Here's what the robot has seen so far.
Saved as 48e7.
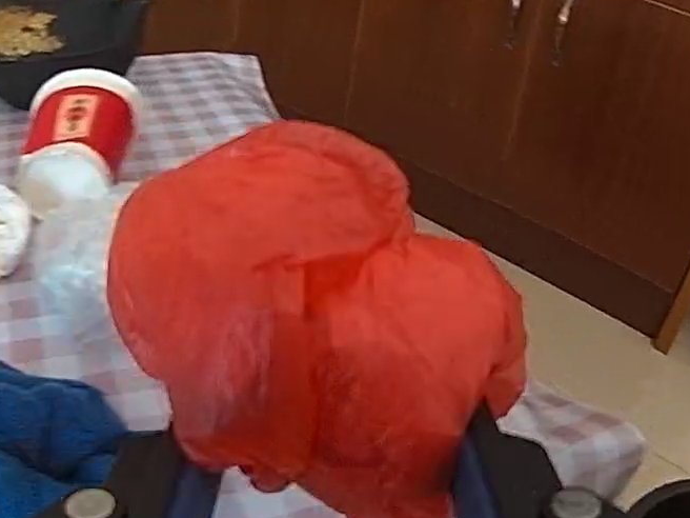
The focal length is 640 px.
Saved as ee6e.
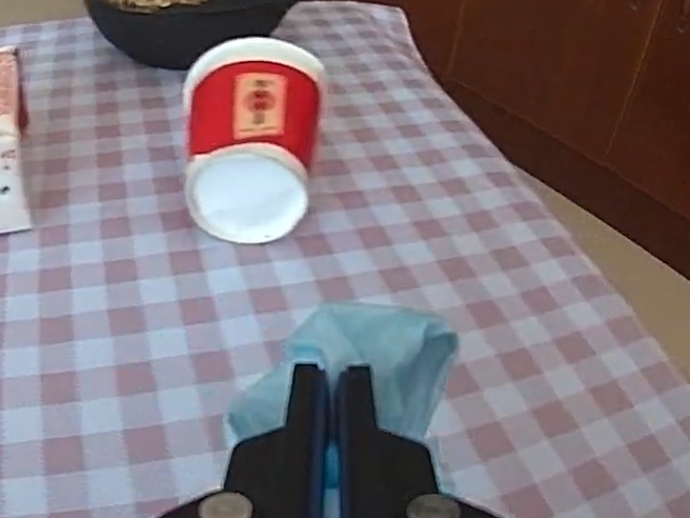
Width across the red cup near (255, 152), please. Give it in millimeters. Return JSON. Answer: {"estimate_mm": 57}
